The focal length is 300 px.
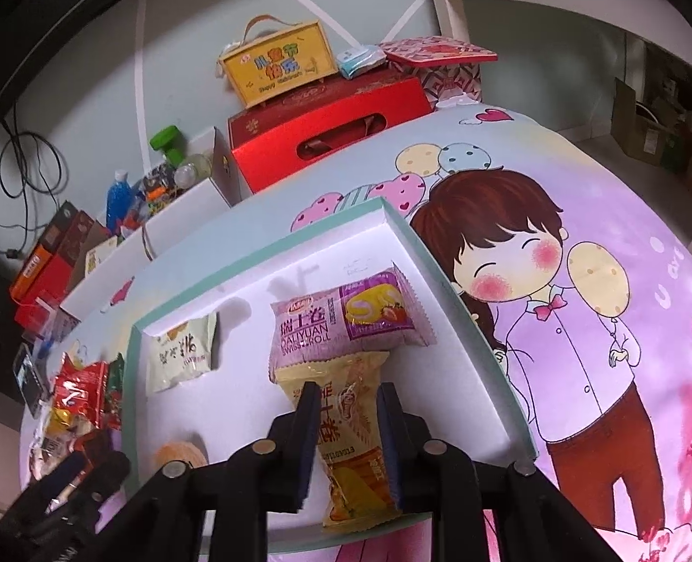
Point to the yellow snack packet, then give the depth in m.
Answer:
(350, 436), 0.129 m

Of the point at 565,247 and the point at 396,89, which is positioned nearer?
the point at 565,247

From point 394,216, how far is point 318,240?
72 mm

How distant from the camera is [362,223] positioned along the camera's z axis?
0.268m

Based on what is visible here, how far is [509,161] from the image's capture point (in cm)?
26.1

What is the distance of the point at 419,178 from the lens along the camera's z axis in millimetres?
289

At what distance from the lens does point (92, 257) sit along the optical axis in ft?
1.540

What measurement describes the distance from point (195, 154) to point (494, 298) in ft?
1.750

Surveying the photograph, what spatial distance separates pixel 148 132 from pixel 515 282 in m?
0.753

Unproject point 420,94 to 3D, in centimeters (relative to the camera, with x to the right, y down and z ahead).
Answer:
(12.3, -31.8, 42.4)

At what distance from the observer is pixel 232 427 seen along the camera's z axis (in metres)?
0.194

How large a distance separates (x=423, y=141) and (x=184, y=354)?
0.343 m

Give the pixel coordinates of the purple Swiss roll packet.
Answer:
(340,329)

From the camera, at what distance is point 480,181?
0.837ft

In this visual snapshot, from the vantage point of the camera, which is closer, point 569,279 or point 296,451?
point 296,451

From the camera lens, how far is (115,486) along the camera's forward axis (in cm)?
10.2

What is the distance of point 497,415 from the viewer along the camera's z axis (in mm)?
149

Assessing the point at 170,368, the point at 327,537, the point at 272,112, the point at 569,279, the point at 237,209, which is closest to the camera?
the point at 327,537

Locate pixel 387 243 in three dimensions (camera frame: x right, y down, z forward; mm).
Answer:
(36, -32, 256)
